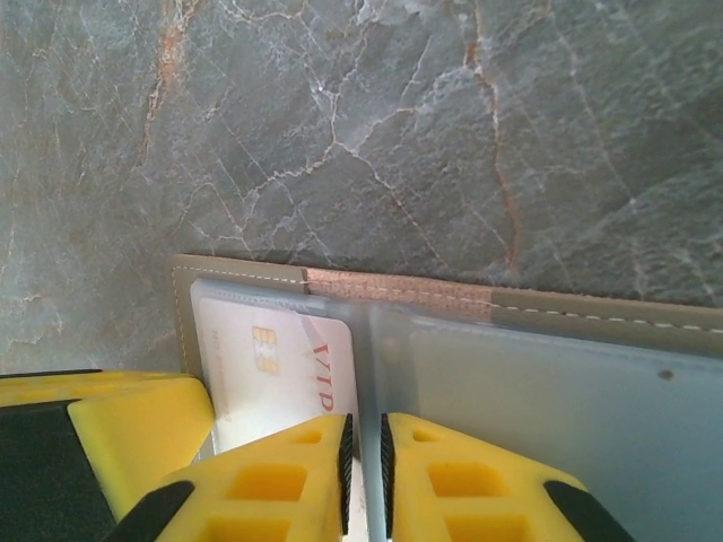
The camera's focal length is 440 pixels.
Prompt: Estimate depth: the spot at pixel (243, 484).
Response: 6.9 cm

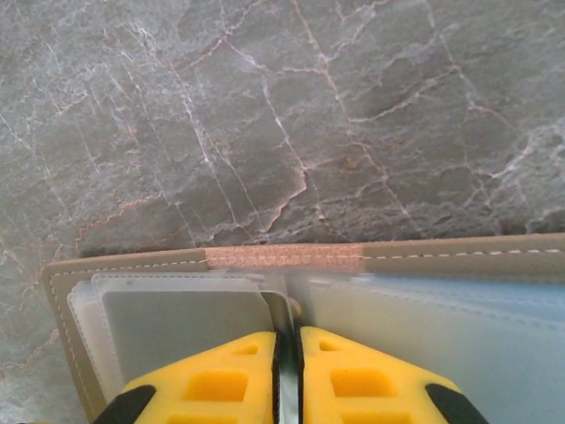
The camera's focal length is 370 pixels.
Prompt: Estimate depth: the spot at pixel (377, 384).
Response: 7.0 cm

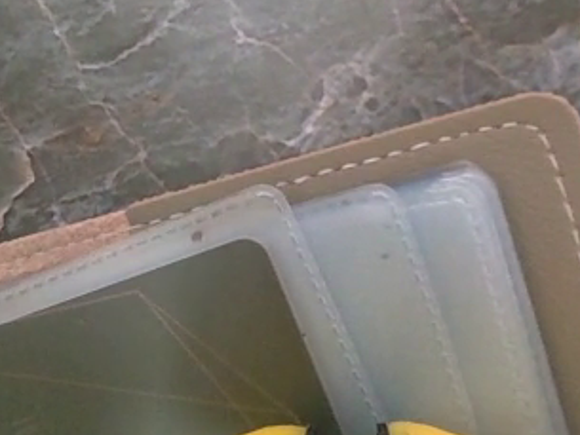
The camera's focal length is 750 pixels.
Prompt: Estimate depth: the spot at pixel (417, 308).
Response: 8.6 cm

